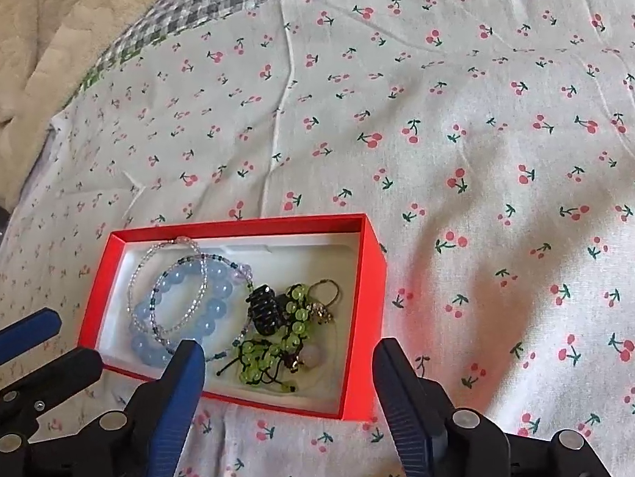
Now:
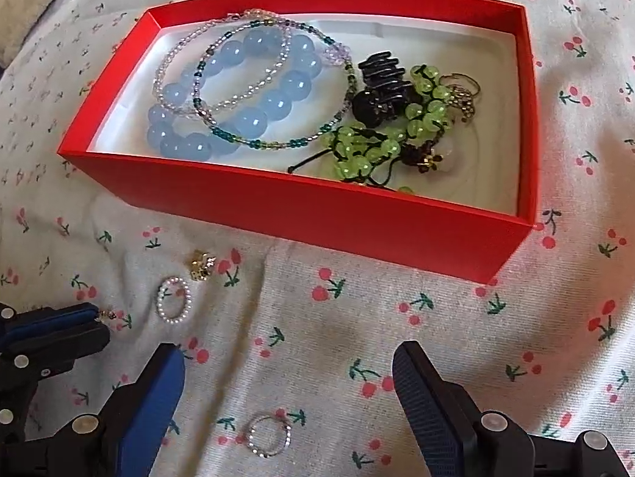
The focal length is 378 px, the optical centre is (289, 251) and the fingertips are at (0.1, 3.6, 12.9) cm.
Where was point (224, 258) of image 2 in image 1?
[200, 413]
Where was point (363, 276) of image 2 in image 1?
[286, 424]
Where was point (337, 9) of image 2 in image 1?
[239, 234]
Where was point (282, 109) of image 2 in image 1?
[208, 328]
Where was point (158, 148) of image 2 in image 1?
[140, 355]
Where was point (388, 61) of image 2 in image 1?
[265, 295]
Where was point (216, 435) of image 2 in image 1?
out of view
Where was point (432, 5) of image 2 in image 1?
[301, 225]
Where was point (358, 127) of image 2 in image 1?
[256, 338]
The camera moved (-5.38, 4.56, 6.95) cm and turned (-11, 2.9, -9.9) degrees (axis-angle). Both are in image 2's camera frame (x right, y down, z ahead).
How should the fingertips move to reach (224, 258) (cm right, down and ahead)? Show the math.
Same point in image 1: (200, 413)
Lens distortion: too large to triangulate
Depth by eye ≈ 16.4 cm
Right of the camera = (x - centre x) * depth / focal length = (224 - 289) * 16.4 / 378 = -2.8 cm
Down from the camera = (y - centre y) * depth / focal length = (258 - 251) * 16.4 / 378 = 0.3 cm
Offset = (right, down, depth) - fingertips = (-2.8, 0.3, 16.4) - (0.1, 3.6, 12.9) = (-2.9, -3.3, 3.5) cm
Would closing now pinch that exact spot? no
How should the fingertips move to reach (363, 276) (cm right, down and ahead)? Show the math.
Same point in image 1: (286, 424)
Lens distortion: large, but it has little effect on this depth
Without the rotation = (286, 424) rotated by (11, -2.9, 9.9) degrees = (246, 339)
Parallax in x = 246 - 363 = -117 px
Pixels from centre = 246 - 289 = -43 px
Depth = (focal length * move right - pixels from centre * move ahead) / parallax = (378 * (-5.38) - (-43) * 6.95) / (-117) = (-2033.64 - (-298.85)) / (-117) = -1734.79 / (-117) = 14.8 cm
Right of the camera = (x - centre x) * depth / focal length = (363 - 289) * 14.8 / 378 = 2.9 cm
Down from the camera = (y - centre y) * depth / focal length = (276 - 251) * 14.8 / 378 = 1.0 cm
Offset = (right, down, depth) - fingertips = (2.9, 1.0, 14.8) - (0.1, 3.6, 12.9) = (2.8, -2.6, 1.9) cm
Would closing now pinch that exact spot? no
